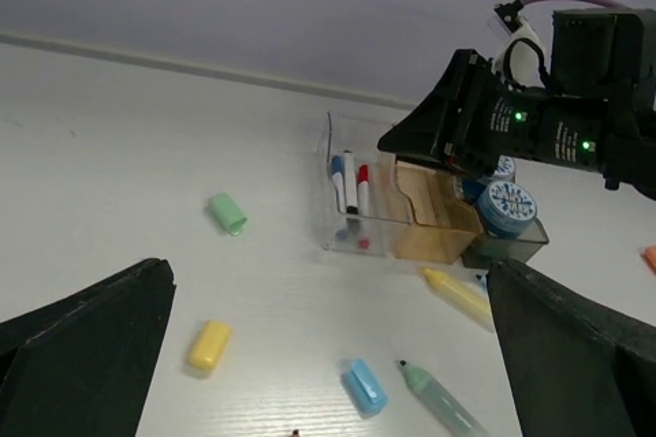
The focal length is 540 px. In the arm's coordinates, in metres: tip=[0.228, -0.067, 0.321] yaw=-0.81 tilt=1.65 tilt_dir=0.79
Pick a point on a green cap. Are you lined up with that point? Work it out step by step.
Green cap: pixel (228, 215)
Where the gripper would land, going straight down: below the picture
Offset right in the picture ≈ -0.029 m
Offset up in the picture ≈ 0.275 m
Picture right, in the arm's axes = (cos(yaw), sin(yaw)) = (cos(-0.81), sin(-0.81)) = (0.689, -0.724)
Picture up, in the arm's axes = (-sin(yaw), cos(yaw)) = (0.724, 0.689)
Move = offset right × picture right + offset up × picture up = -0.029 × (0.689, -0.724) + 0.275 × (0.724, 0.689) = (0.179, 0.210) m
New position = tip + move = (0.228, -0.067) + (0.179, 0.210) = (0.407, 0.143) m
Distance to move = √(0.179² + 0.210²) = 0.276 m
Lined up (within 0.02 m)? 0.276 ≥ 0.02, so no
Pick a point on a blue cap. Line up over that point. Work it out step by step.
Blue cap: pixel (365, 389)
Where the gripper would land, going straight down: below the picture
Offset right in the picture ≈ 0.113 m
Offset up in the picture ≈ 0.115 m
Picture right, in the arm's axes = (cos(yaw), sin(yaw)) = (cos(-0.81), sin(-0.81)) = (0.689, -0.724)
Picture up, in the arm's axes = (-sin(yaw), cos(yaw)) = (0.724, 0.689)
Move = offset right × picture right + offset up × picture up = 0.113 × (0.689, -0.724) + 0.115 × (0.724, 0.689) = (0.161, -0.003) m
New position = tip + move = (0.228, -0.067) + (0.161, -0.003) = (0.389, -0.070) m
Distance to move = √(0.161² + (-0.003)²) = 0.161 m
Already lined up (within 0.02 m)? 0.161 ≥ 0.02, so no
